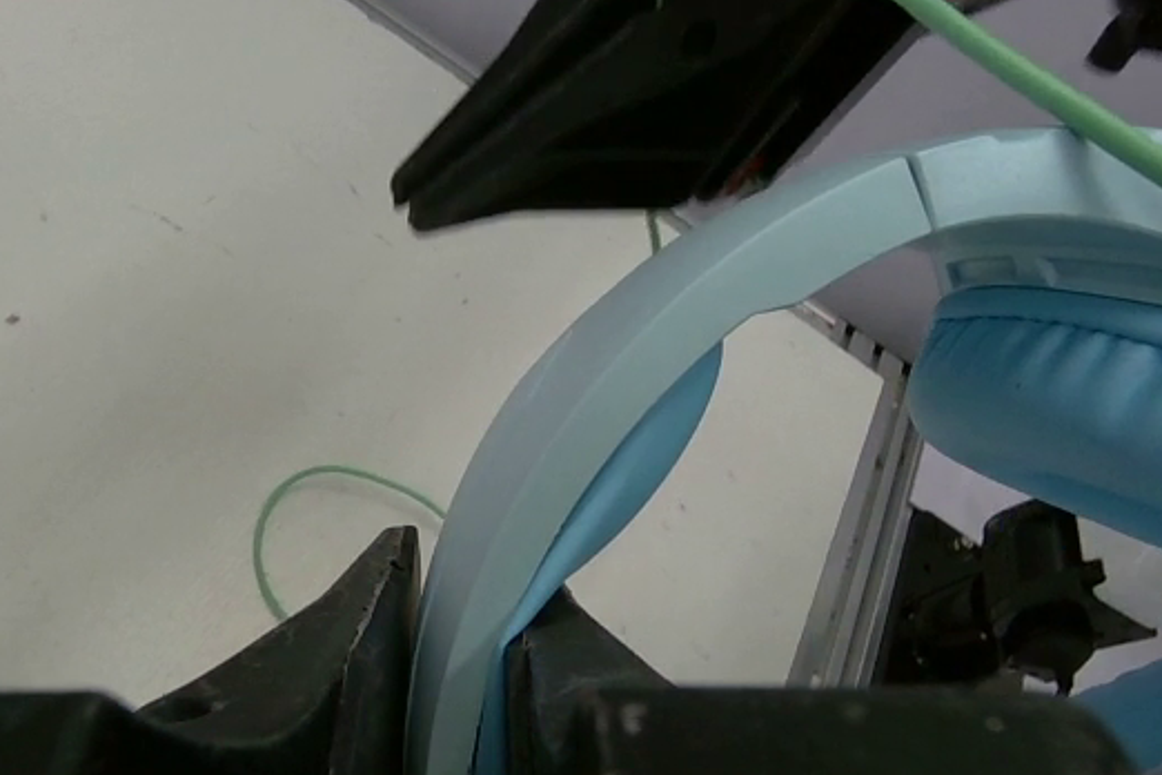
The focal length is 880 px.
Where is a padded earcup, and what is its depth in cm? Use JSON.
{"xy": [1067, 406], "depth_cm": 11.8}
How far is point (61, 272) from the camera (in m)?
0.486
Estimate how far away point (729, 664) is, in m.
0.522
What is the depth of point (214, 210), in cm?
54.4
